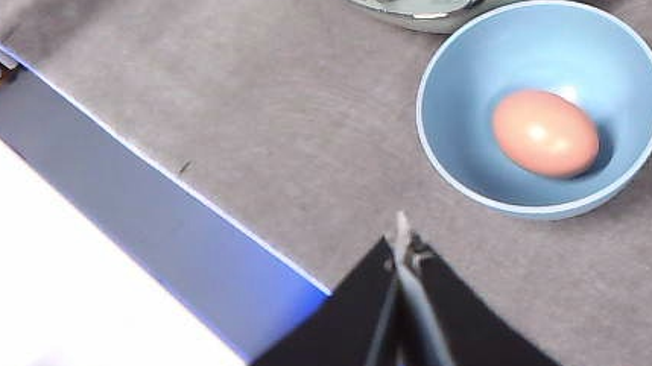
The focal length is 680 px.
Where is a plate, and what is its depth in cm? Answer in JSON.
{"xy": [476, 76], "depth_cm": 38.1}
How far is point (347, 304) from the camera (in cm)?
9.9
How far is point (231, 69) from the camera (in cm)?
46.6
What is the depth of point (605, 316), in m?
0.332
